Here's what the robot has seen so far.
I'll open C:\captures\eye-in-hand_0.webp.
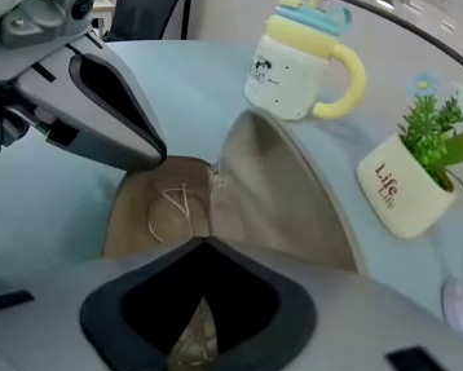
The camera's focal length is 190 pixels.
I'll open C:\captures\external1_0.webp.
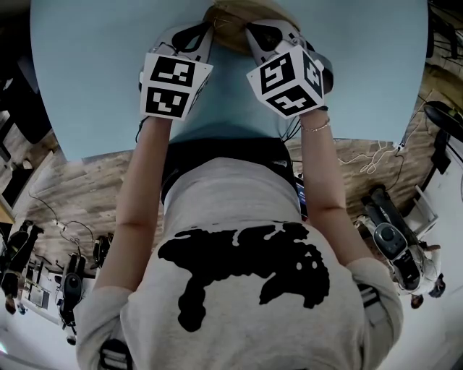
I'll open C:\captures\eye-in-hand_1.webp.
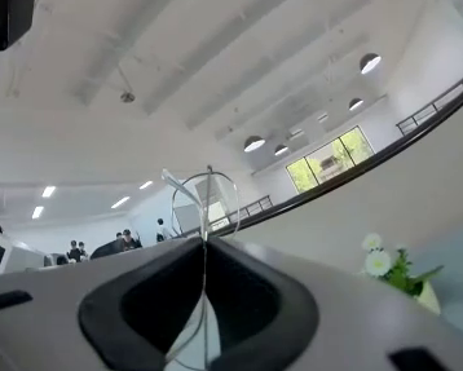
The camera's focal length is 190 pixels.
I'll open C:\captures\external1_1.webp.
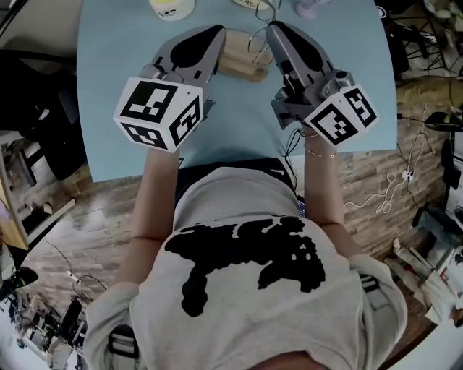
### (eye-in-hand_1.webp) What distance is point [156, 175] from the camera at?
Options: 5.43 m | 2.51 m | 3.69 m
3.69 m

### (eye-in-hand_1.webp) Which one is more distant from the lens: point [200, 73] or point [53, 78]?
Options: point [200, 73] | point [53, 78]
point [200, 73]

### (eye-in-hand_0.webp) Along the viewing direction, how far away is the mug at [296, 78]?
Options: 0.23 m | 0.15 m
0.23 m

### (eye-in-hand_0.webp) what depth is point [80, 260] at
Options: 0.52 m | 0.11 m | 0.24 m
0.11 m

